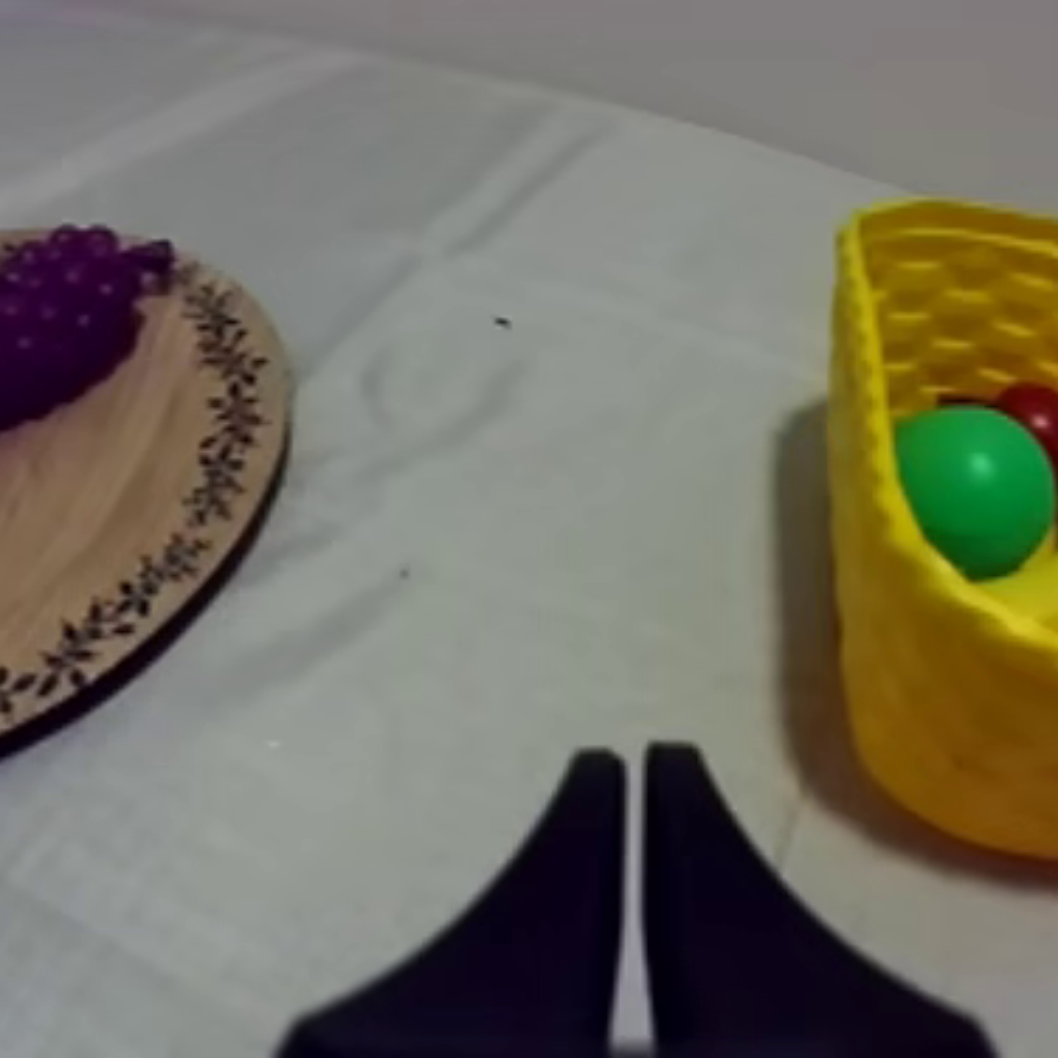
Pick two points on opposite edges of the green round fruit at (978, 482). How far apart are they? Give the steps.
Actual span ≈ 6.2 cm
Endpoints: (945, 405), (1015, 568)
Span in pixels = √((1015 − 945)² + (568 − 405)²) = 177 px
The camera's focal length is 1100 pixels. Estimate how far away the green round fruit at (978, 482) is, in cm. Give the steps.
Depth = focal length × actual span / span in pixels = 1100 × 6.2 / 177 = 38.5 cm
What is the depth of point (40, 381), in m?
0.36
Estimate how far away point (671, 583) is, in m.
0.37
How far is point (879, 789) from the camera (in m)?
0.33
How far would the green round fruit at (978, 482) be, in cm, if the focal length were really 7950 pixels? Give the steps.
Depth = focal length × actual span / span in pixels = 7950 × 6.2 / 177 = 278.5 cm
